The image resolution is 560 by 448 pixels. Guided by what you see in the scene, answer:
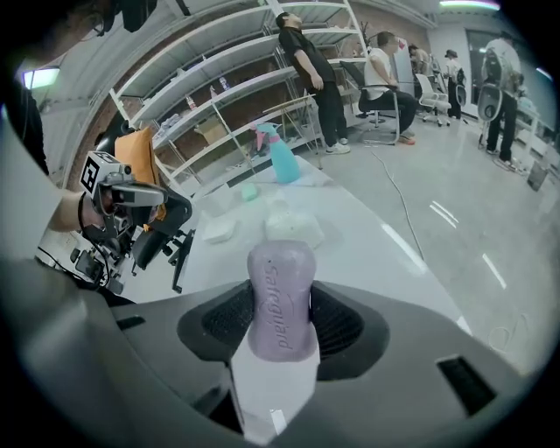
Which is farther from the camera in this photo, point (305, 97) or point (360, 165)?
point (360, 165)

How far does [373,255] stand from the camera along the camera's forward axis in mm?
189

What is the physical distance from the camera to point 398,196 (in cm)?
70.7

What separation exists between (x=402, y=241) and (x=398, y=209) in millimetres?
691

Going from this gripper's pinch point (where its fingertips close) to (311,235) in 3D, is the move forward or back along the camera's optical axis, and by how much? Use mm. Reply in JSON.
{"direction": "forward", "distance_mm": 115}

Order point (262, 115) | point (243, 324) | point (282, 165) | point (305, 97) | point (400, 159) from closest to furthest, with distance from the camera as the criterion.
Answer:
point (243, 324) < point (282, 165) < point (305, 97) < point (400, 159) < point (262, 115)

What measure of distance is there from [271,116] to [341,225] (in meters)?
1.560

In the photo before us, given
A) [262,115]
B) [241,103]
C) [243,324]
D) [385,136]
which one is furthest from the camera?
[262,115]

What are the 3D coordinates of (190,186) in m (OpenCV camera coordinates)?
(-1.642, -0.582, 2.031)

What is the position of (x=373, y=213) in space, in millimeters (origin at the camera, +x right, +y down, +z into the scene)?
(181, -12, 238)

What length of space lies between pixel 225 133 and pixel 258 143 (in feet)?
4.351

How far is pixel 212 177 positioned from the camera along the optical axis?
75.69 inches

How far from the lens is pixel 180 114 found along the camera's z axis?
4.162ft

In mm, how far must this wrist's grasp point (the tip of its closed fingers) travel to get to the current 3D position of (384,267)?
175

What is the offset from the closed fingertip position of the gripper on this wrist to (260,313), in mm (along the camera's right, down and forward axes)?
(-9, 12, -27)

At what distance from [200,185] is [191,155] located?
1.738 feet

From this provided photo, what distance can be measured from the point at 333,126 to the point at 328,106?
0.699 ft

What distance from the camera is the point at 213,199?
40.3cm

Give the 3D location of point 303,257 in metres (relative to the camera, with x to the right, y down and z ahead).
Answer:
(0.014, 0.026, 0.089)

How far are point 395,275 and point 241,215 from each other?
1.306 feet

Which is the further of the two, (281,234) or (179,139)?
(179,139)

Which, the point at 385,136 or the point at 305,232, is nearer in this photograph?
the point at 305,232

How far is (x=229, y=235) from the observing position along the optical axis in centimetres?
34.2

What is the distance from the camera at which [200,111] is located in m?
1.067

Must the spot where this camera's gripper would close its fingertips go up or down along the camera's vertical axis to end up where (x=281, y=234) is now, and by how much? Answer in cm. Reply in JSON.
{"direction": "up", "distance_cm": 3.1}

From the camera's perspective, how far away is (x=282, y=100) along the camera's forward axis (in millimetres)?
1586

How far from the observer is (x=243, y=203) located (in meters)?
0.446
